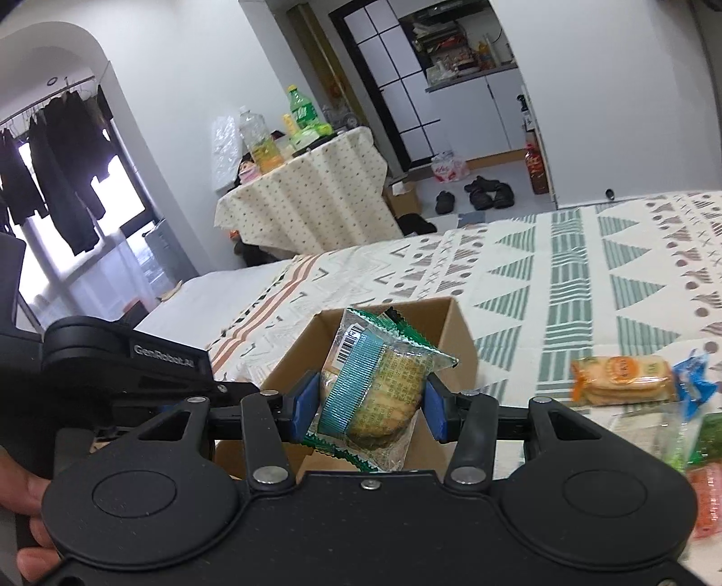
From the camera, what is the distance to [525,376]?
11.38 inches

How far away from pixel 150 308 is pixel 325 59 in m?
2.85

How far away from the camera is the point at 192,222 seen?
1562mm

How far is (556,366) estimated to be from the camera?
11.03 inches

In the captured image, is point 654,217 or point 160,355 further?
point 654,217

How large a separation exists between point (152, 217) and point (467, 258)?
2.91m

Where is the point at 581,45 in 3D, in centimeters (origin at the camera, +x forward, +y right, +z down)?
(83.4, 82.5, -98.0)

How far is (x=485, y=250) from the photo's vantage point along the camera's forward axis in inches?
20.79

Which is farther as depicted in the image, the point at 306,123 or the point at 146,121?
the point at 146,121

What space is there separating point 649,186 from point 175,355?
1667 mm

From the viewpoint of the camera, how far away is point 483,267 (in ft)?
1.62

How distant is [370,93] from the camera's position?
2.90 m

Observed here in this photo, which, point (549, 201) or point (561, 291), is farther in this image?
point (549, 201)

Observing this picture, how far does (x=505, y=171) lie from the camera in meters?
2.17

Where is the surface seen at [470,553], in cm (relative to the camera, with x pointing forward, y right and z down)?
(3.7, 1.5, 3.8)

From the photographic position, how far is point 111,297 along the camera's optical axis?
2136mm

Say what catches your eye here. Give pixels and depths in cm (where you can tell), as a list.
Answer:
- orange cracker pack (624, 374): 20.7 cm
- blue wrapper (695, 381)

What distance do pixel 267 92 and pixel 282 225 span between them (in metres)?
1.15
